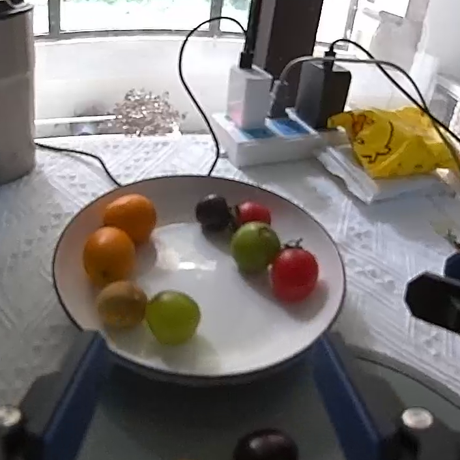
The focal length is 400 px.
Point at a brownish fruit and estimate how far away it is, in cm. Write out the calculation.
Location: (120, 303)
Edges: (96, 309), (147, 302)
Size in the image = sqrt((147 - 96)^2 + (309 - 302)^2) = 51 px
Real size ≈ 2.8 cm
Depth = focal length * real size / size in the image = 400 * 2.8 / 51 = 22.0 cm
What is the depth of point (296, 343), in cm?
20.9
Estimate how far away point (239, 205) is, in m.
0.28
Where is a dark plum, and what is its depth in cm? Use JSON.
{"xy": [214, 211], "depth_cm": 28.3}
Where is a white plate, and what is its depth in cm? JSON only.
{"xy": [253, 321], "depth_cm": 23.4}
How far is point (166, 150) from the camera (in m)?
0.39
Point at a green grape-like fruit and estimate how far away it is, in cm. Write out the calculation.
Location: (172, 317)
Edges: (145, 310), (198, 327)
Size in the image = sqrt((198 - 145)^2 + (327 - 310)^2) = 56 px
Real size ≈ 2.9 cm
Depth = focal length * real size / size in the image = 400 * 2.9 / 56 = 20.7 cm
